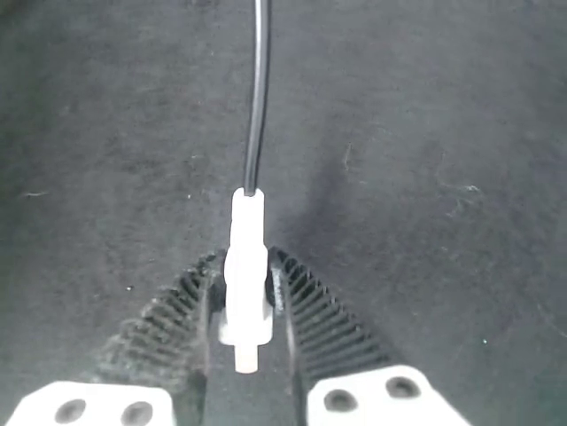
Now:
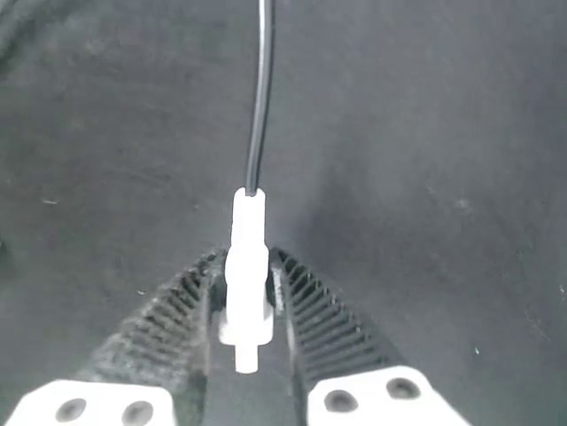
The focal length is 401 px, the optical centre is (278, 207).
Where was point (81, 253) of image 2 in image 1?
[72, 247]
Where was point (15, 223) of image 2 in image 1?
[2, 216]
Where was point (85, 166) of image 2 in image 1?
[73, 156]
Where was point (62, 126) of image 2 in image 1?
[48, 114]
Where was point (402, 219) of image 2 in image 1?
[408, 212]
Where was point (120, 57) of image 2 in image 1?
[108, 39]
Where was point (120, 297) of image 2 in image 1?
[114, 293]
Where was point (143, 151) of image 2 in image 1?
[134, 140]
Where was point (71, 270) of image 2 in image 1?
[61, 265]
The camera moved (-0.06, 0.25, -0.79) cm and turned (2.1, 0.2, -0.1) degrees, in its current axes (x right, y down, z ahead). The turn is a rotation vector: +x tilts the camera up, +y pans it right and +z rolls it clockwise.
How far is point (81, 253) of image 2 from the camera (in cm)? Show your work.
Match in image 1: (72, 247)
Lens distortion: small
Without the rotation = (72, 247) rotated by (-2.1, -0.2, 0.1) degrees = (69, 262)
Shift in x = 69 − 81 = -12 px
Pixels from centre = 69 − 278 = -209 px
Depth = (focal length × move right − pixels from centre × move ahead) ÷ shift = (401 × (-0.06) − (-209) × (-0.79)) ÷ (-12) = (-24.06 − 165.11) ÷ (-12) = -189.17 ÷ (-12) = 15.8 cm
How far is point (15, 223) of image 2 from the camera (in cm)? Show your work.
Match in image 1: (2, 216)
Lens distortion: small
Without the rotation = (2, 216) rotated by (-2.1, -0.2, 0.1) degrees = (-1, 230)
Shift in x = -1 − 15 = -16 px
Pixels from centre = -1 − 278 = -279 px
Depth = (focal length × move right − pixels from centre × move ahead) ÷ shift = (401 × (-0.06) − (-279) × (-0.79)) ÷ (-16) = (-24.06 − 220.41) ÷ (-16) = -244.47 ÷ (-16) = 15.3 cm
